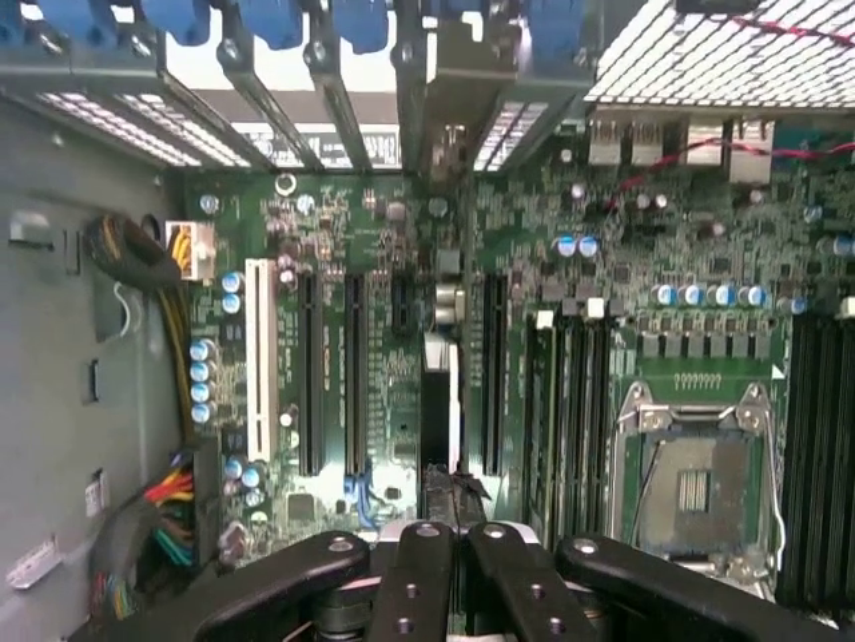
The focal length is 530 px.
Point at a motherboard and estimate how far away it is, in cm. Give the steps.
Position in the image: (619, 301)
Edges: (194, 345), (790, 351)
Span in the image = sqrt((790 - 194)^2 + (351 - 345)^2) = 596 px
Actual span: about 27.1 cm
Distance from the camera = focal length * actual span / span in the image = 530 * 27.1 / 596 = 24.1 cm
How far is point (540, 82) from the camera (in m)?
0.125
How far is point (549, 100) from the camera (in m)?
0.138
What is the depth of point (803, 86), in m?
0.176
